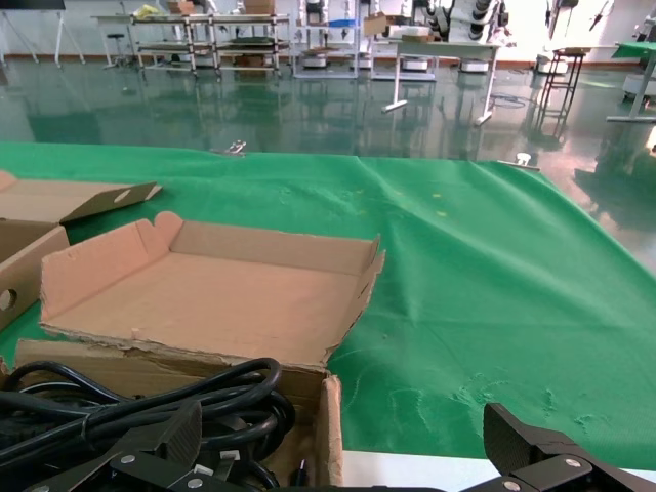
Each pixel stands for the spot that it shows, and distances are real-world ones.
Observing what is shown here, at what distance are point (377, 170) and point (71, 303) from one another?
0.48 m

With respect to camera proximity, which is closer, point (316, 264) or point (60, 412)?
point (60, 412)

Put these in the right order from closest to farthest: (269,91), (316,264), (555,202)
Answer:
(316,264) < (555,202) < (269,91)

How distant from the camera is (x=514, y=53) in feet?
14.78

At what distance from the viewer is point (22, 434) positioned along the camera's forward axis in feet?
0.75

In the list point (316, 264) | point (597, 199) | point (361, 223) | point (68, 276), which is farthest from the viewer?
point (597, 199)

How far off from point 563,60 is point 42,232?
5.31 meters

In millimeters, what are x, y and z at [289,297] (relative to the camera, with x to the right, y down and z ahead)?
(-37, 45, 369)

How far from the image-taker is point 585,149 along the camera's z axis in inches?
113.33

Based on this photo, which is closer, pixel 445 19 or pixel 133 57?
pixel 445 19

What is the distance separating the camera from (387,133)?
3.27 m

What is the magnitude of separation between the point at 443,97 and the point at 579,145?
1545 mm

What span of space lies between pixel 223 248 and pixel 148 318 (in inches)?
5.70

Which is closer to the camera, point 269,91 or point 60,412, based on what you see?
point 60,412

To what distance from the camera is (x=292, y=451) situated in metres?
0.26

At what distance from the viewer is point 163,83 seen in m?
4.81

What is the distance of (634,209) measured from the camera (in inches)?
82.01

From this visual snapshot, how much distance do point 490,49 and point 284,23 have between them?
117.04 inches

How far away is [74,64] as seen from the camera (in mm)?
5768

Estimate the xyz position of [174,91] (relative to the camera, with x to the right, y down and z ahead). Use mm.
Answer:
(-1749, -1763, 4491)

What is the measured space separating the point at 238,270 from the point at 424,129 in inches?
125.45

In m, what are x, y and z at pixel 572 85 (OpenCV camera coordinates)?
(2.644, -1.777, 4.334)

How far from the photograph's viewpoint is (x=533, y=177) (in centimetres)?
63.3
